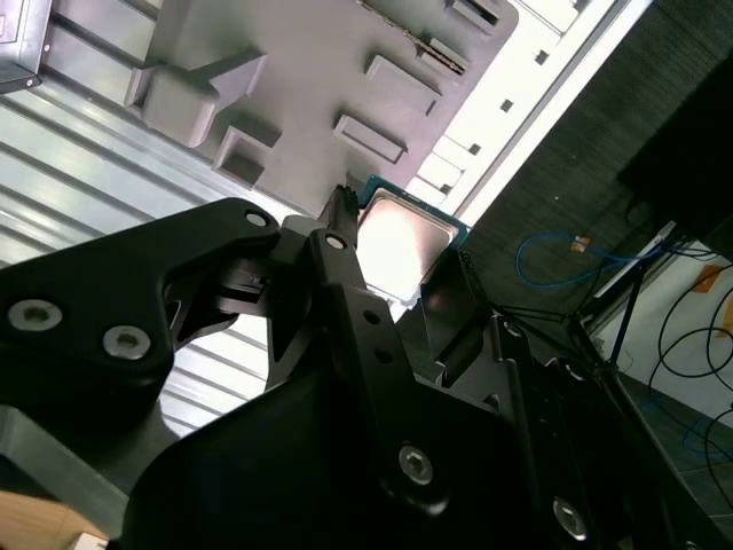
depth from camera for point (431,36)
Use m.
0.317 meters
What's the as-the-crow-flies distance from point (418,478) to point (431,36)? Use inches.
12.7 inches
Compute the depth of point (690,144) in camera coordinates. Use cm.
109.1 centimeters
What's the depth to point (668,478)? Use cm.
9.2 centimeters
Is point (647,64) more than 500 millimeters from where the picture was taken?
Yes
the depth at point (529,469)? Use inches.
2.9 inches
